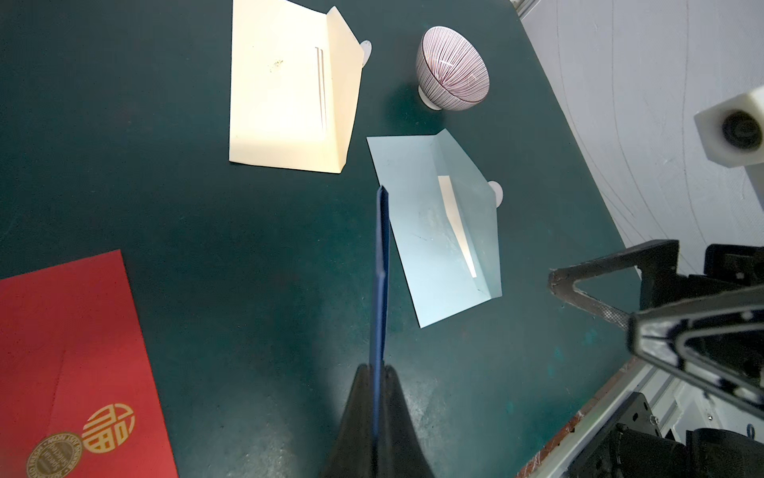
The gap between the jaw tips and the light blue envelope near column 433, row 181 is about 33.0 cm.
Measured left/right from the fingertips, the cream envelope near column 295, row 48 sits 10.9 cm left.
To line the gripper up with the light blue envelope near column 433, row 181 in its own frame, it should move 8.3 cm right and 3.0 cm down.
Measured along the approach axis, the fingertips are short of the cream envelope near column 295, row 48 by 36.0 cm.
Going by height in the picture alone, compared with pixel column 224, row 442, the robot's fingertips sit higher.
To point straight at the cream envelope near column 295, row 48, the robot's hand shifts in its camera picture up.
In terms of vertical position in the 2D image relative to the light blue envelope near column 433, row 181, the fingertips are further down.
